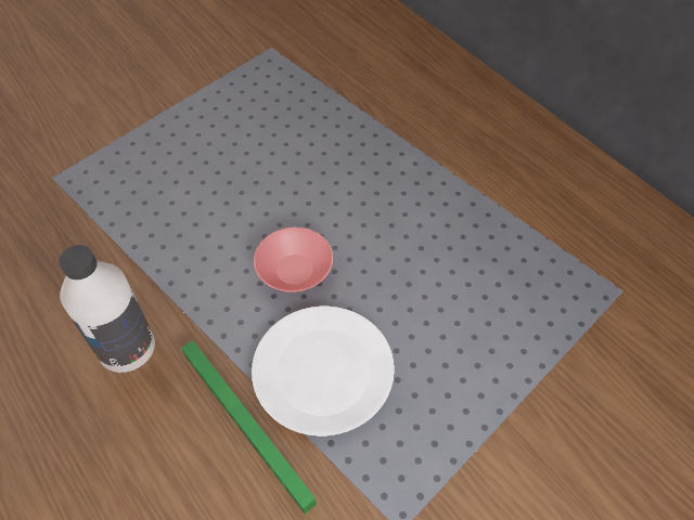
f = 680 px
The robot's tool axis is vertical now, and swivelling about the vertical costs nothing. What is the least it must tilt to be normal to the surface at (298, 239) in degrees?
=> 44
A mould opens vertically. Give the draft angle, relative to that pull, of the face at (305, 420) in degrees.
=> 66
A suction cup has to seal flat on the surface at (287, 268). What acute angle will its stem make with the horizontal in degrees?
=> 90
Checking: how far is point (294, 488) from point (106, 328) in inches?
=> 9.3
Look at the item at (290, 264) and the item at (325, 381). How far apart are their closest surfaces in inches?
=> 0.8
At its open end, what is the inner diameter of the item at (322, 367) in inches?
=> 5.7
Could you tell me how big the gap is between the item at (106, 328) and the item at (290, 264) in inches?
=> 5.2
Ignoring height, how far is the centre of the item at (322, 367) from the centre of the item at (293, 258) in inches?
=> 5.4
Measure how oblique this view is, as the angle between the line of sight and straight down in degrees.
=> 35
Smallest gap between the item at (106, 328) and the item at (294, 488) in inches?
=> 1.4
